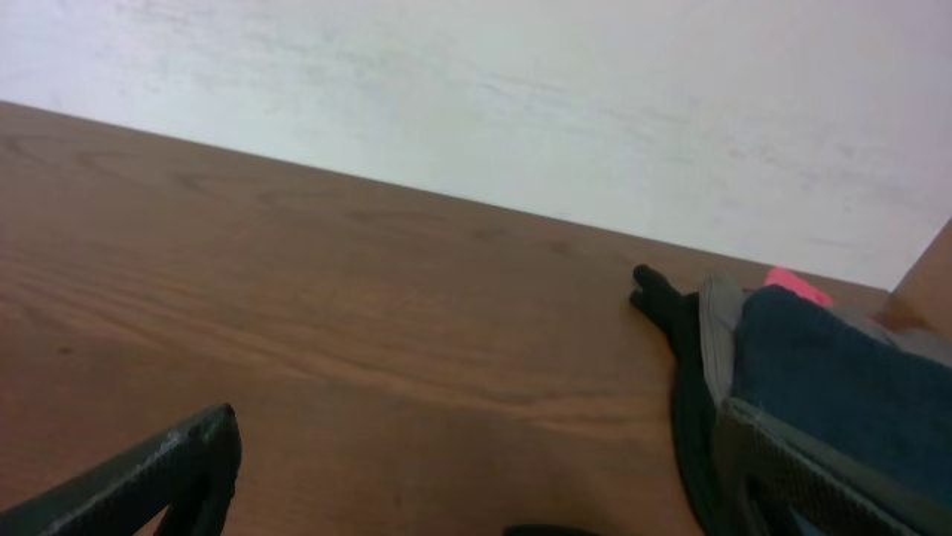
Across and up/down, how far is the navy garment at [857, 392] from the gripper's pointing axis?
Right 266 mm, then down 146 mm
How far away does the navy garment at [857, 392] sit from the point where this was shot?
Roughly 331 mm
